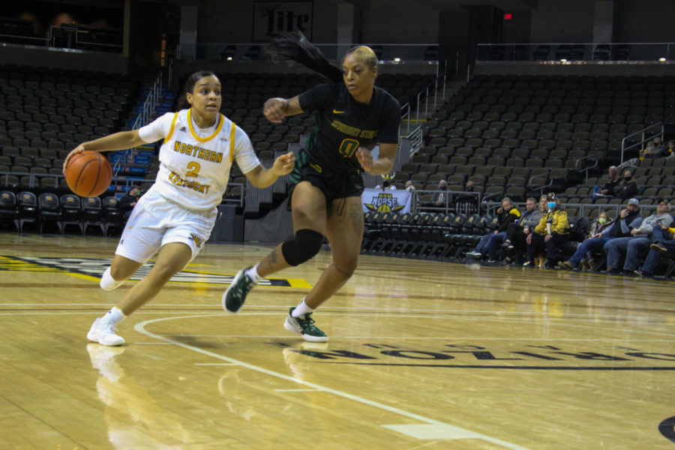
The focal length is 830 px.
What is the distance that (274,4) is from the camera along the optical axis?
32.5m

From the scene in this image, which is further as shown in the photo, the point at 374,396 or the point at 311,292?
the point at 311,292

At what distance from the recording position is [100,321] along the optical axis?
4.24 metres

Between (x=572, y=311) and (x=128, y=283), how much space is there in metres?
4.08

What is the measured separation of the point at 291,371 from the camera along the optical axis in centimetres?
365

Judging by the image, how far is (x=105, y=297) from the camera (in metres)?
6.44

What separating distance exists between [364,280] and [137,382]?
22.3 ft

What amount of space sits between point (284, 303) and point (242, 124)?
20.3 m

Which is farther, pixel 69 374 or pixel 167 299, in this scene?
pixel 167 299

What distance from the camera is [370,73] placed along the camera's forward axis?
15.4ft

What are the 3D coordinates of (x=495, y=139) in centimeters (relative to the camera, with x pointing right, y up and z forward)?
(419, 226, 2212)

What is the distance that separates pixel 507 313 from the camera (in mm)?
6832

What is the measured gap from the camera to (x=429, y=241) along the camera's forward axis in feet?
59.0

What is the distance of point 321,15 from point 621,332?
2796 cm

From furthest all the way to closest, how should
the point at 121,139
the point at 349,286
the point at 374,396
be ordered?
1. the point at 349,286
2. the point at 121,139
3. the point at 374,396

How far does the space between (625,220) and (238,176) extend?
13326mm

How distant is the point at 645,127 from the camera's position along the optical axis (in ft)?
71.7

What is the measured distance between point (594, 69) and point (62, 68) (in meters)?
18.4

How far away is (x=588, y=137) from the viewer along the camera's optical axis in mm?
21750

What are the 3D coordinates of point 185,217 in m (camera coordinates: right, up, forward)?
(-0.83, 0.04, 4.57)

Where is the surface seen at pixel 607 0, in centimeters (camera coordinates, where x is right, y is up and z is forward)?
(892, 741, 2752)

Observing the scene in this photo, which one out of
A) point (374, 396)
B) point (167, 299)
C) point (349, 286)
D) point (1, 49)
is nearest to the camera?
point (374, 396)

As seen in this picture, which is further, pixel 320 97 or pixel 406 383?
pixel 320 97
